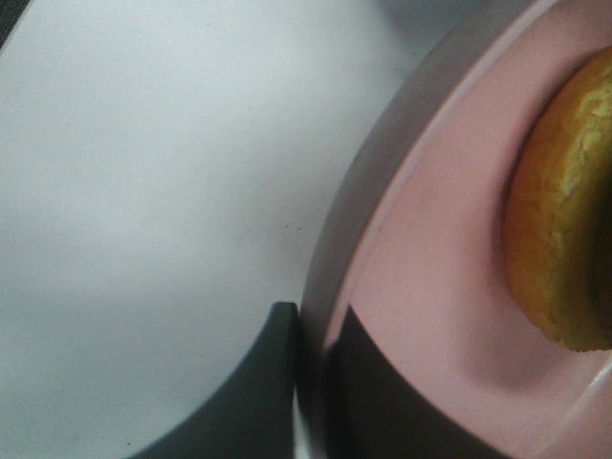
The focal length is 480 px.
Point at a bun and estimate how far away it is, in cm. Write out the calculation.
Location: (564, 210)
Opposite edges: (557, 95), (557, 341)
Size in pixels = 341 - 95 = 246 px
Actual size ~ 7.2 cm
Distance = focal length * actual size / size in pixels = 480 * 7.2 / 246 = 14.0 cm
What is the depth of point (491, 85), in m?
0.123
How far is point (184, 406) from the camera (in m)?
0.225
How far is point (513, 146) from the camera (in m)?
0.140
